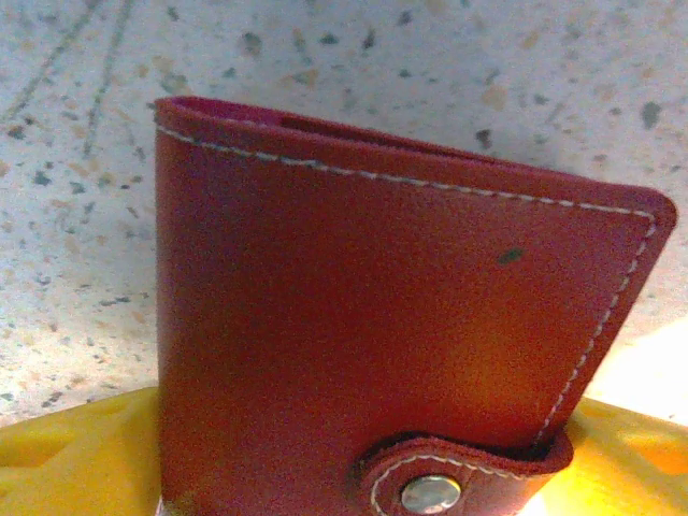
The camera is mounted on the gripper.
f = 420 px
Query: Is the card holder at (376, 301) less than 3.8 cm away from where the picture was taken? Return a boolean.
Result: False
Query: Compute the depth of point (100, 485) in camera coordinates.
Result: 6.7 cm.
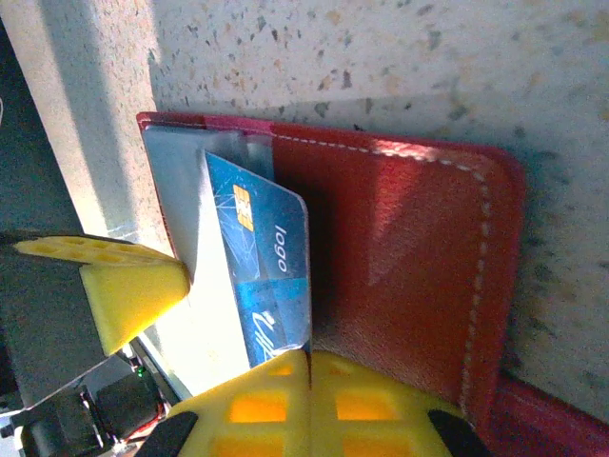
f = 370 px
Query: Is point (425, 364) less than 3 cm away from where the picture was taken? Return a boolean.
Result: False
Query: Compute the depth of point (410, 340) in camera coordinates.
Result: 7.5 cm.
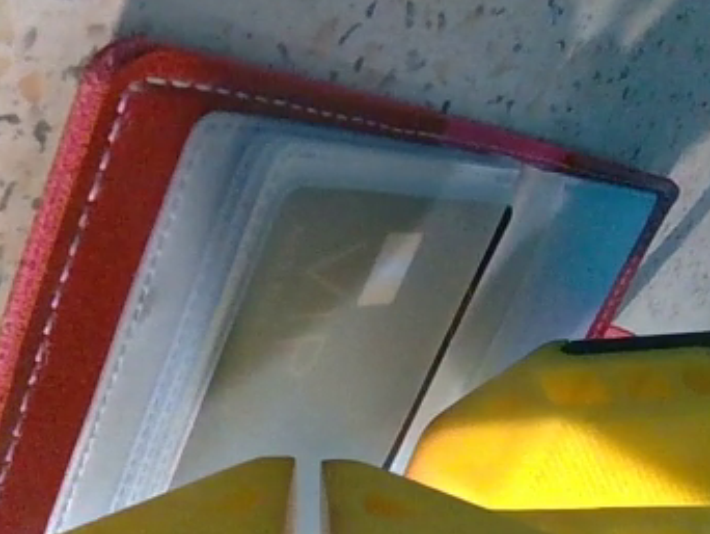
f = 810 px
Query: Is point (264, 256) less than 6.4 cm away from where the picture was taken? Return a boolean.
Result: False
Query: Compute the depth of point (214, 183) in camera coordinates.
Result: 8.0 cm.
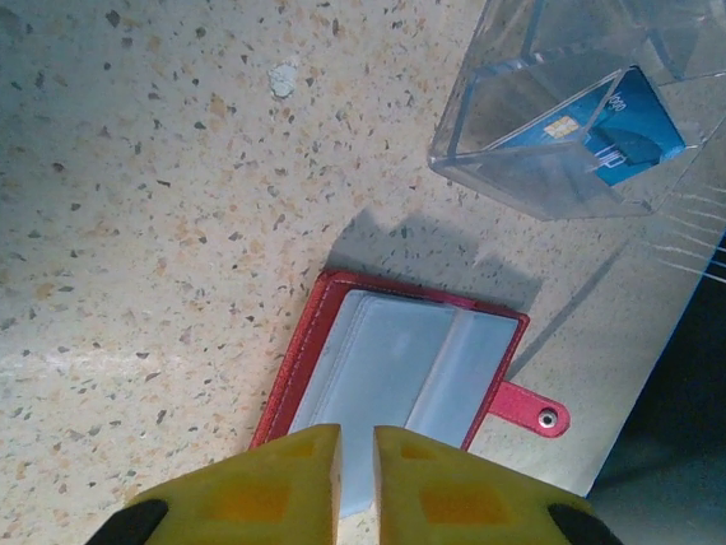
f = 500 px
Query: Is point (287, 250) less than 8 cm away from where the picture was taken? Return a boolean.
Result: False
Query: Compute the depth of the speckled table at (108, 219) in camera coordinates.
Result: 10.4 cm.
